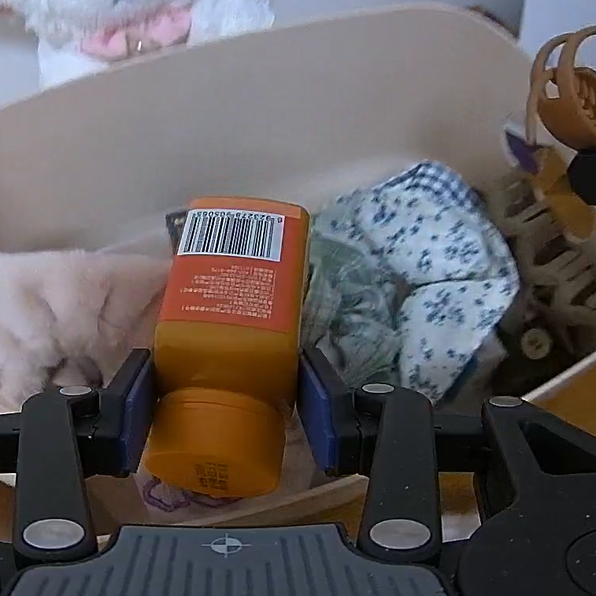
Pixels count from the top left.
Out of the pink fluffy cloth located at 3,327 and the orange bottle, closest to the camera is the orange bottle.
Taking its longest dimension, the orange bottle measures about 2.9 in.
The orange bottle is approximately 1.2 in in width.
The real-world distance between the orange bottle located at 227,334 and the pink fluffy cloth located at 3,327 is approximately 3.7 in.
